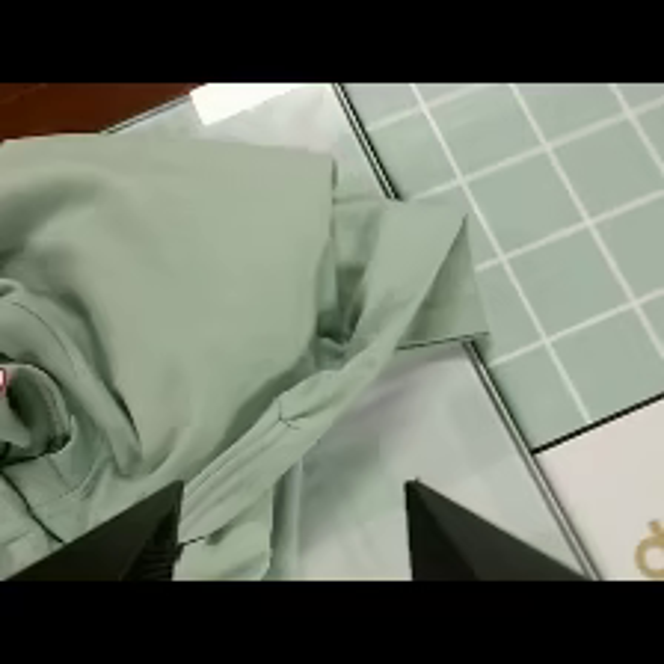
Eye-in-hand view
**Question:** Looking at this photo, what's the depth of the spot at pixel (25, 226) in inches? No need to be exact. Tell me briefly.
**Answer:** 15in from the camera.

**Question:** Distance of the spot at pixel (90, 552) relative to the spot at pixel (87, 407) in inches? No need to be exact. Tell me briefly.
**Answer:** About 9in.

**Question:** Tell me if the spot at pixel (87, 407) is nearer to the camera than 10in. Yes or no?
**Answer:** no

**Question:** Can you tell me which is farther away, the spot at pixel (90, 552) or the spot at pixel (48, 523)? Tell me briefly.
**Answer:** It would be the spot at pixel (48, 523).

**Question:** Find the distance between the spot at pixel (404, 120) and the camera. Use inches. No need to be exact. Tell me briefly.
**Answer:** 15in from the camera.

